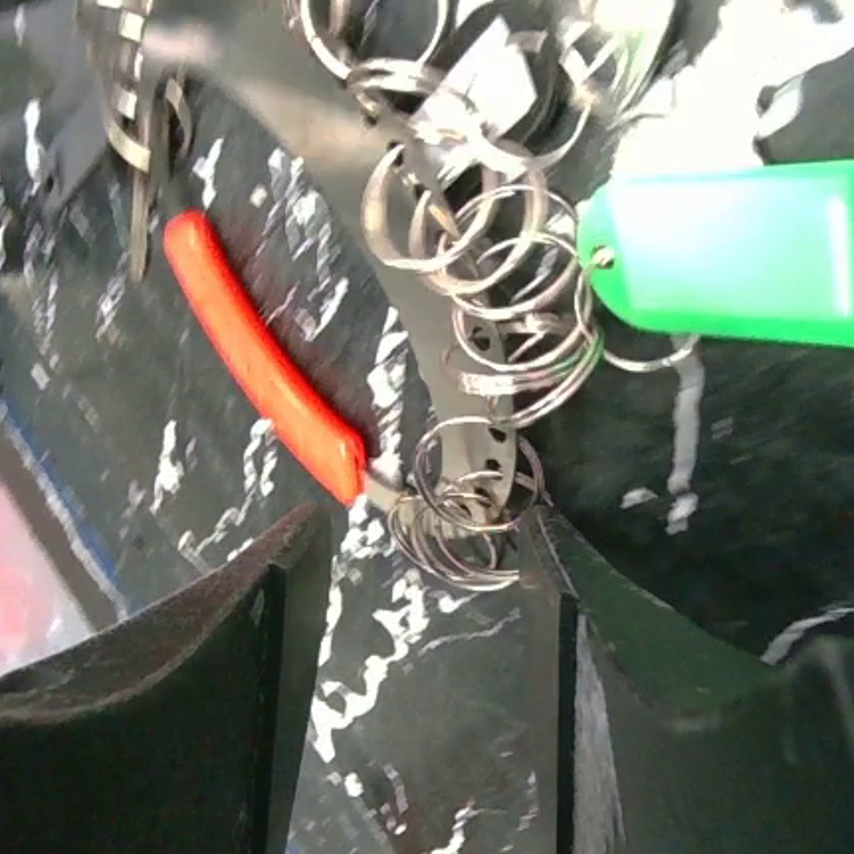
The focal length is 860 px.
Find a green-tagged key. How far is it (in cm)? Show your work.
Position in the image: (787, 252)
Opposite edges: (767, 167), (767, 339)
Size in pixels = 339 − 167 = 172 px
Physical size ≈ 2.1 cm
Distance = focal length × physical size / size in pixels = 860 × 2.1 / 172 = 10.5 cm
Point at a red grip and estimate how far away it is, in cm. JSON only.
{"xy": [314, 432], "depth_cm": 18.9}
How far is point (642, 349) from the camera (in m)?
0.13
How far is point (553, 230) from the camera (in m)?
0.13
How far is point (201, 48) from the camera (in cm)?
18.1
